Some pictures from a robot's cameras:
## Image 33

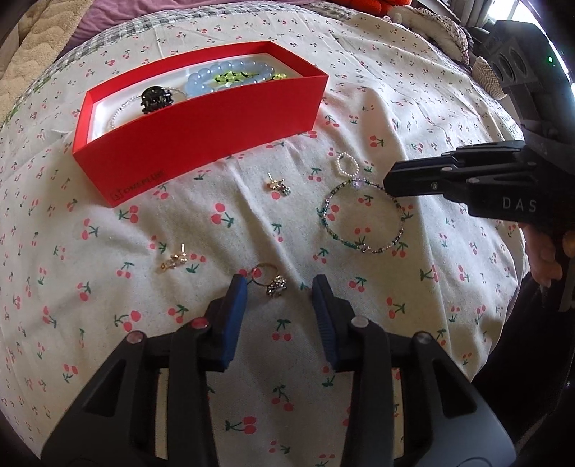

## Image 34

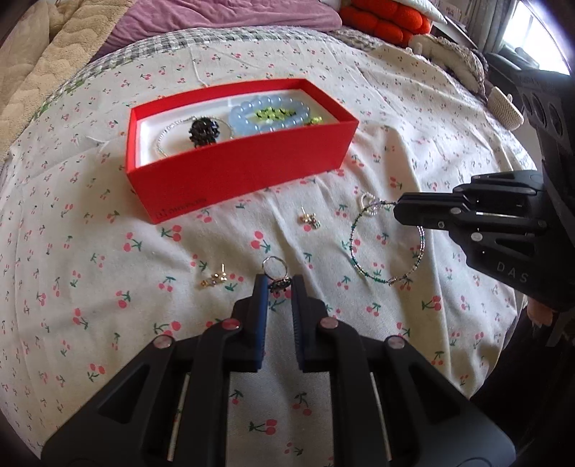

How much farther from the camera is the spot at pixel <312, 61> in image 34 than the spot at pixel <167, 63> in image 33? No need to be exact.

208mm.

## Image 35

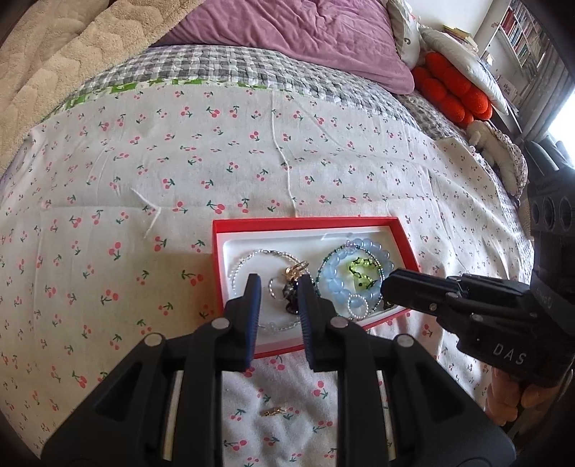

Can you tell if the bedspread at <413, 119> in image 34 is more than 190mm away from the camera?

Yep.

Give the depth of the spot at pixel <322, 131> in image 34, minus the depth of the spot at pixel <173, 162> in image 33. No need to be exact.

23mm.

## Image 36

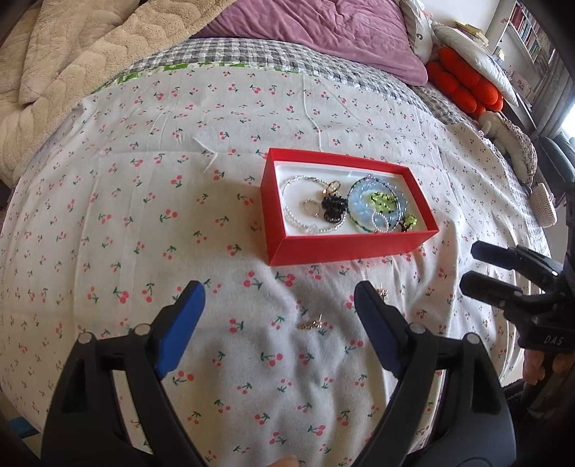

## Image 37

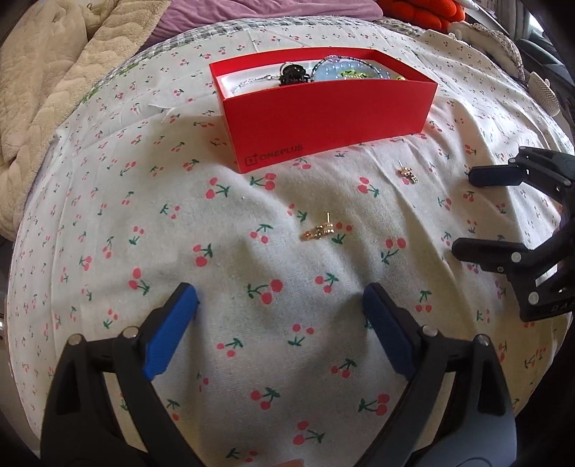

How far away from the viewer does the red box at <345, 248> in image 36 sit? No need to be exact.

About 182mm.

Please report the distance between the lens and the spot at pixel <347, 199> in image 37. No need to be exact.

About 131mm.

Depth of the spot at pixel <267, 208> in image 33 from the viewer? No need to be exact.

About 142mm.

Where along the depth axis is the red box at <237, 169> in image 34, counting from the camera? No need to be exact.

About 148mm.

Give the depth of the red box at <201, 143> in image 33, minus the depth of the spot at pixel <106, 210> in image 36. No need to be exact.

-52mm.

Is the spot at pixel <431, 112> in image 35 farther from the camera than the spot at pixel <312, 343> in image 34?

Yep.

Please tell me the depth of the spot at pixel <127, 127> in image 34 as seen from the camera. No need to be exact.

About 198mm.

